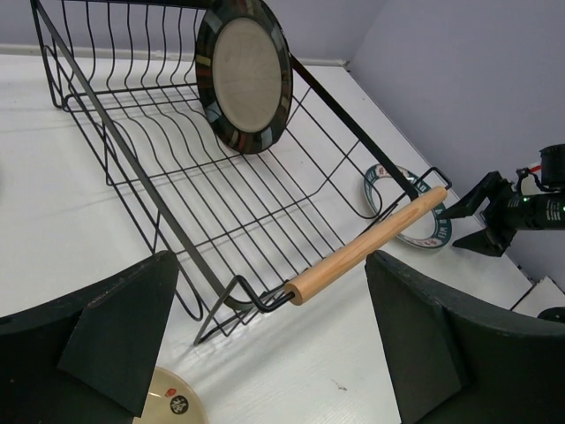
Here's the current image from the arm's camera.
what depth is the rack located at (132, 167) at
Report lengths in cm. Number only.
31.6
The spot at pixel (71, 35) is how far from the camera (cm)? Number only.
55.1
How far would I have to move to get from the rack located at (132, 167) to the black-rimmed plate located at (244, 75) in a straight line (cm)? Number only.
27.0
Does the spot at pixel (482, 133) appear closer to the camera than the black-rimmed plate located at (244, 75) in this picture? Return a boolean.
false
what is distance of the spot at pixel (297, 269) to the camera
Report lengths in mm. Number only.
489
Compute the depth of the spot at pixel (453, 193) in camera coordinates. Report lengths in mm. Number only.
819
